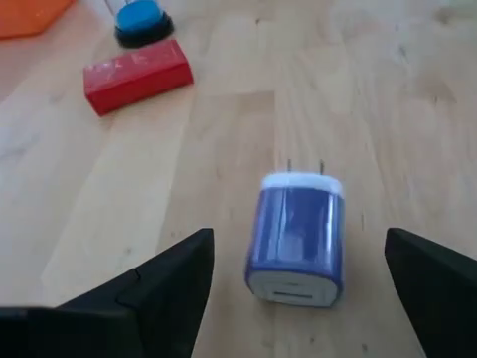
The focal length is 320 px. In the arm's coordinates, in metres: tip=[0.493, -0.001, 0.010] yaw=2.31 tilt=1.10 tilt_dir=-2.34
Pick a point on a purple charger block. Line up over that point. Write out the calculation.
Purple charger block: at (295, 239)
Going straight down, the gripper lands at: (298, 238)
Gap right in the picture ≈ 0.000 m
Gap up in the picture ≈ -0.011 m
Picture right, in the arm's axes = (cos(yaw), sin(yaw)) = (cos(2.31), sin(2.31)) = (-0.674, 0.739)
Picture up, in the arm's axes = (-sin(yaw), cos(yaw)) = (-0.739, -0.674)
Move = gap right * picture right + gap up * picture up = 0.000 * (-0.674, 0.739) + (-0.011) * (-0.739, -0.674) = (0.008, 0.007) m
New position = tip + move = (0.493, -0.001) + (0.008, 0.007) = (0.501, 0.006) m
Distance to move = sqrt(0.008^2 + 0.007^2) = 0.011 m
Already lined up (within 0.02 m)? 0.011 < 0.02, so yes
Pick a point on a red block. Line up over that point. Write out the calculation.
Red block: at (137, 76)
Going straight down, the gripper lands at: (298, 238)
Gap right in the picture ≈ -0.087 m
Gap up in the picture ≈ 0.111 m
Picture right, in the arm's axes = (cos(yaw), sin(yaw)) = (cos(2.31), sin(2.31)) = (-0.674, 0.739)
Picture up, in the arm's axes = (-sin(yaw), cos(yaw)) = (-0.739, -0.674)
Move = gap right * picture right + gap up * picture up = -0.087 * (-0.674, 0.739) + 0.111 * (-0.739, -0.674) = (-0.023, -0.139) m
New position = tip + move = (0.493, -0.001) + (-0.023, -0.139) = (0.470, -0.140) m
Distance to move = sqrt((-0.023)^2 + (-0.139)^2) = 0.141 m
Already lined up (within 0.02 m)? 0.141 >= 0.02, so no
